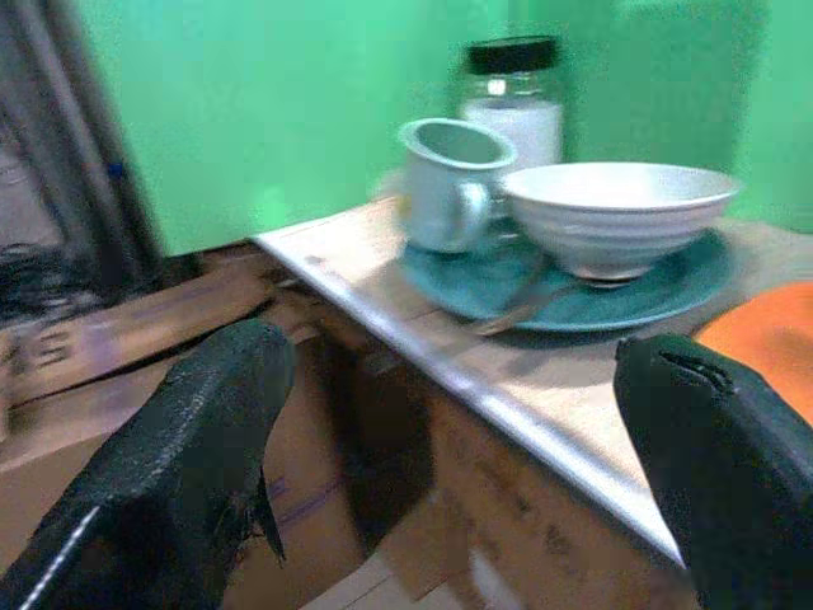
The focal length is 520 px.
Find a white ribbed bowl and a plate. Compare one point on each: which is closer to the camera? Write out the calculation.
White ribbed bowl: at (607, 219), depth ≈ 27.3 cm
Plate: at (473, 285), depth ≈ 34.5 cm
Compare the depths: 27.3 < 34.5
Answer: white ribbed bowl
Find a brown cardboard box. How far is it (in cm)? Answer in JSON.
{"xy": [57, 431], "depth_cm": 48.0}
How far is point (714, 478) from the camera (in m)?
0.070
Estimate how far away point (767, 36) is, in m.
0.363
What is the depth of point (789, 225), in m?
0.389
